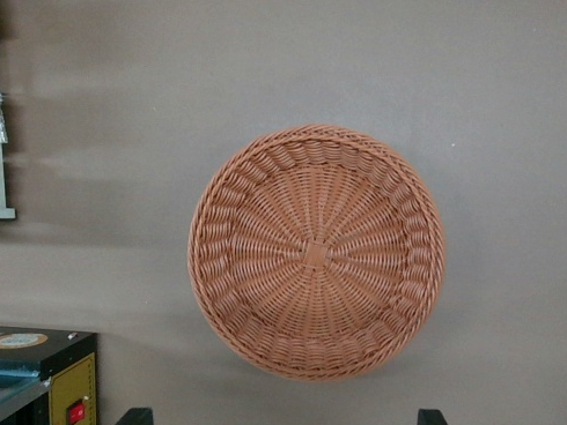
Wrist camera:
Prompt: up or down in the cam view to aim at the bare basket near <317, 253>
Answer in a sentence.
Response: Aiming the end effector at the bare basket near <317, 253> requires, in the camera image, a move up.

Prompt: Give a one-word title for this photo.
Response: Basket

Prompt: Compute the lateral displacement of the bare basket near <317, 253> from the center of the fingertips. Answer in a sentence.
Response: Lining my fingers up with the bare basket near <317, 253> takes a sideways move of 0.008 m to the right.

Prompt: Along the approach direction, how far must the gripper still advance to reach the bare basket near <317, 253>? Answer in a sentence.
Response: The approach depth from the fingertips to the bare basket near <317, 253> is about 0.395 m.

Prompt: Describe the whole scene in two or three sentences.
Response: A round, empty woven basket in a reddish-brown colour sits on a plain grey surface, seen from above. At the lower left is part of a black and yellow box-like device with a red switch, and a pale object pokes in at the left edge. Two dark gripper tips show along the bottom edge.

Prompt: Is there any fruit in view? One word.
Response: No

